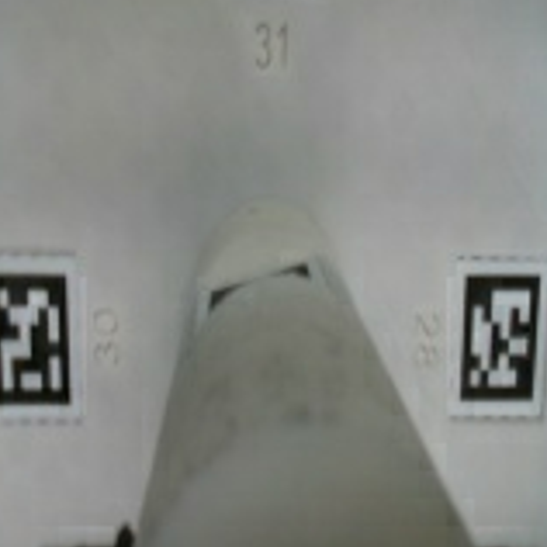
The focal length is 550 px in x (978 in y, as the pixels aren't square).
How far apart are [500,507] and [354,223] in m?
0.061

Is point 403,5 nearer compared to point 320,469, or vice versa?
point 320,469

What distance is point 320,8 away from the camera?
0.444 ft

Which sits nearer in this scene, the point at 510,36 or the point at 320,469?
the point at 320,469

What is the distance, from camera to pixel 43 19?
133mm

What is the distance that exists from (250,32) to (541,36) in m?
0.072

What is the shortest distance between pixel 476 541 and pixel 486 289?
0.133 ft

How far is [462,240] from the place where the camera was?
0.471 feet

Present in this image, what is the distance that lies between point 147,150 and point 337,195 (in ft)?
0.160

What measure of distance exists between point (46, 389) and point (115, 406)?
0.018 metres

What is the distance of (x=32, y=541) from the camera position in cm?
14.7

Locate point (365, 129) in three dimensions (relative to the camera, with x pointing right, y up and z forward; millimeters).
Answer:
(23, 20, 139)

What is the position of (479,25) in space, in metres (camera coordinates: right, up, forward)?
(0.050, 0.034, 0.137)

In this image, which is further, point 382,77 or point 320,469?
point 382,77

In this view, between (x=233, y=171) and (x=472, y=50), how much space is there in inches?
2.42

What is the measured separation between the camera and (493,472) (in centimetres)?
15.1

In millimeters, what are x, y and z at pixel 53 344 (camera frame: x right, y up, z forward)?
(-58, -10, 142)

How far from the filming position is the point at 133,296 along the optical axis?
0.463ft

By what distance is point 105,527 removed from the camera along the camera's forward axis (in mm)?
148

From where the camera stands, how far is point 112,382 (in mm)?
143

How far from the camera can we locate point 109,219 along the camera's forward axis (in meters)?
0.139
